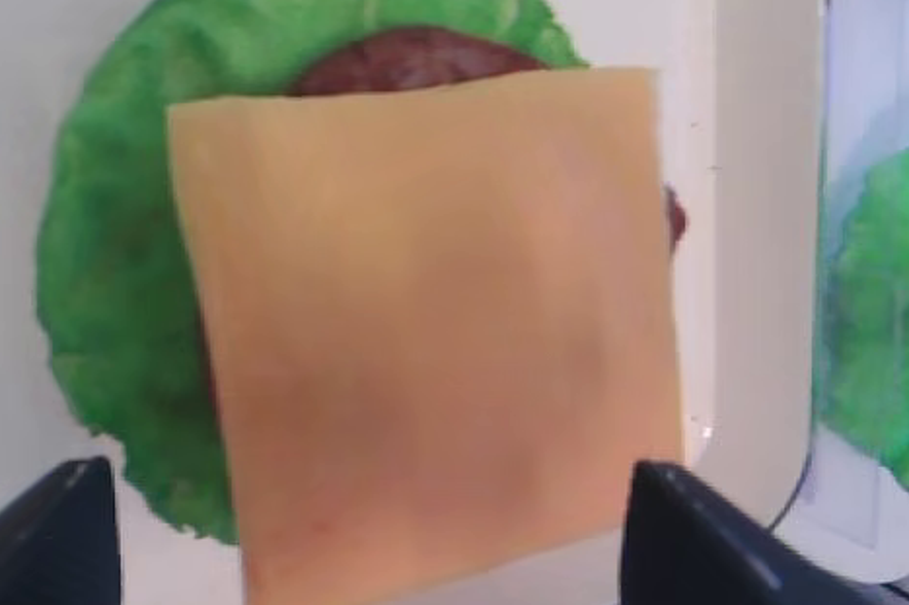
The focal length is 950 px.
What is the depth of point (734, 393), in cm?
26.2
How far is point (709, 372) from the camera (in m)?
0.263
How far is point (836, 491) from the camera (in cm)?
27.5
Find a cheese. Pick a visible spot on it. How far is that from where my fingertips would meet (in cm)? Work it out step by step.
Where the fingertips would meet: at (374, 498), depth ~ 12.1 cm
Cheese: at (431, 267), depth ~ 15.8 cm
Forward = object depth - fingertip depth = 15.8 - 12.1 = 3.7 cm
Right of the fingertips ~ 1.0 cm
Down from the fingertips ~ -3.0 cm
Total distance = sqrt(forward**2 + right**2 + down**2) = sqrt(3.7**2 + 1.0**2 + (-3.0)**2) = 4.9 cm
